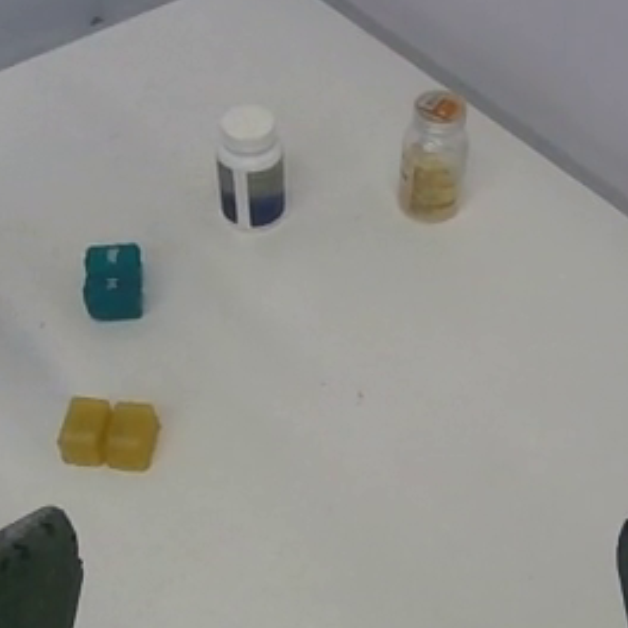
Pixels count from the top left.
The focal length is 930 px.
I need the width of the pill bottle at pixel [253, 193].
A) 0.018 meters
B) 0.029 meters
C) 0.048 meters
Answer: C)
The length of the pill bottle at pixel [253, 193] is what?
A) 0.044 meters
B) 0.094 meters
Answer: B)
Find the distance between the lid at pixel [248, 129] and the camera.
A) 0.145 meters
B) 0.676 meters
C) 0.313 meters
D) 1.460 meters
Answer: B)
